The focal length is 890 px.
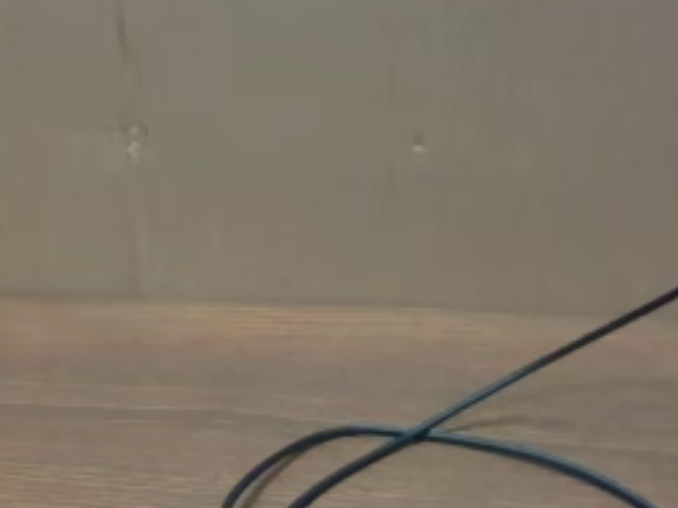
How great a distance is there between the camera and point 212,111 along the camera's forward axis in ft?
1.993

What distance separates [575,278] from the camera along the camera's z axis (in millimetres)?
634

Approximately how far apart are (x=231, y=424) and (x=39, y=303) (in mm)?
228

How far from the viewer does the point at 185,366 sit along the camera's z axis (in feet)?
1.810

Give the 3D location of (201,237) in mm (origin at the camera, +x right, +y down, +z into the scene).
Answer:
(-99, -12, 635)

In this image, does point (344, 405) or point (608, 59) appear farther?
point (608, 59)

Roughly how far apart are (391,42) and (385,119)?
4.8cm

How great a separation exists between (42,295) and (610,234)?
0.402 meters

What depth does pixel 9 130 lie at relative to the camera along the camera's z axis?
61.5 centimetres

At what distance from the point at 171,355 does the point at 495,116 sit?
0.846ft

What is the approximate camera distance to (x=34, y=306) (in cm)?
63.0

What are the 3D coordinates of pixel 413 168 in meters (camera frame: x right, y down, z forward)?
(0.046, -0.056, 0.616)

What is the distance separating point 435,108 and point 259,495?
11.47 inches

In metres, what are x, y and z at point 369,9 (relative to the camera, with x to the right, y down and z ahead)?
(0.016, -0.153, 0.585)

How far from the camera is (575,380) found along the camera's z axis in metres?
0.548

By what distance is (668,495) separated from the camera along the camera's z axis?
444 mm

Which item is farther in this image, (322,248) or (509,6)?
(322,248)

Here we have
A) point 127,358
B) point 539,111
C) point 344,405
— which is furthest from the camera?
point 539,111

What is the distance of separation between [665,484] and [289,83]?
0.328m

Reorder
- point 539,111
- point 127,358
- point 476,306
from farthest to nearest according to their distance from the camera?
point 476,306 > point 539,111 > point 127,358

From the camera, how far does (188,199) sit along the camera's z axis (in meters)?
0.626

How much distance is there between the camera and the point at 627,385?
54.3cm
